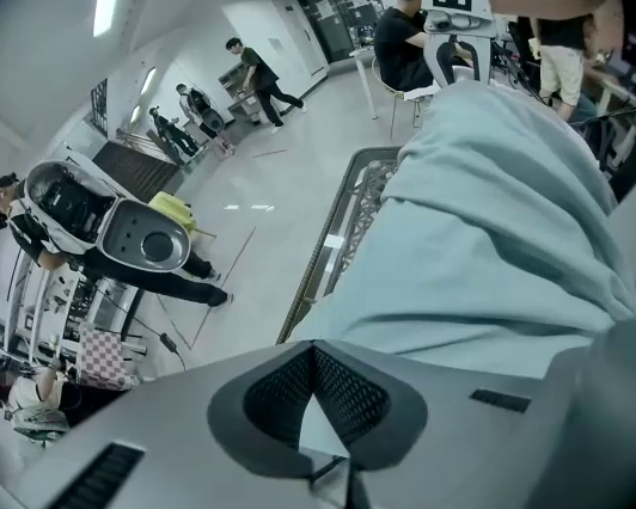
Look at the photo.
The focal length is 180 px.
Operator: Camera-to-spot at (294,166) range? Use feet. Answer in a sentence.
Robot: From the lens, the spot at (294,166) is about 6.0 feet away.
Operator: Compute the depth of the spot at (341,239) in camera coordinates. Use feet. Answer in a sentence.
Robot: The spot at (341,239) lies at roughly 1.2 feet from the camera.
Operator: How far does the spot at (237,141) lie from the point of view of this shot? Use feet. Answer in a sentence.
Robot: Relative to the camera, the spot at (237,141) sits at a depth of 10.6 feet.
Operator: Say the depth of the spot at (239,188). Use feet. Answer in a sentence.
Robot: The camera is separated from the spot at (239,188) by 7.0 feet.
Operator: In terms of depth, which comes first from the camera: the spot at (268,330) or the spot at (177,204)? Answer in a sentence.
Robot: Weighing the spot at (268,330) against the spot at (177,204) for camera distance, the nearer is the spot at (268,330).
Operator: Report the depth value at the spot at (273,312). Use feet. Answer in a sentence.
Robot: The distance between the camera and the spot at (273,312) comes out to 3.7 feet.
